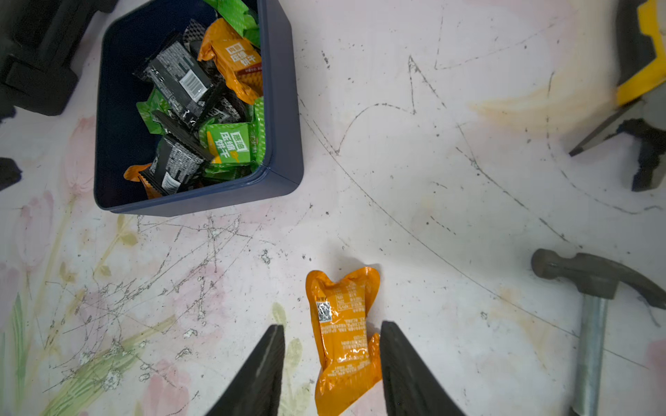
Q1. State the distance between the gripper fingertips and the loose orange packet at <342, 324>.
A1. 3.0 inches

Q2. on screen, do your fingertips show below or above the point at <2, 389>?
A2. Above

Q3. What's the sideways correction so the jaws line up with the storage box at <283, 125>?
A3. Left 1.5 inches

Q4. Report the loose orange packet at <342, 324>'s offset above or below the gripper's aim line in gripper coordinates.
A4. Down 2.3 inches

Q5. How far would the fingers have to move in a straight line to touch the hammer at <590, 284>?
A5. 6.4 inches

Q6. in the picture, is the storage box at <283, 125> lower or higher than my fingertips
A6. Higher

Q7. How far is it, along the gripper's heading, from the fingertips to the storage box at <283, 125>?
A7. 5.2 inches

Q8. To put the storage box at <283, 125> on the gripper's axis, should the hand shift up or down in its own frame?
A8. Up

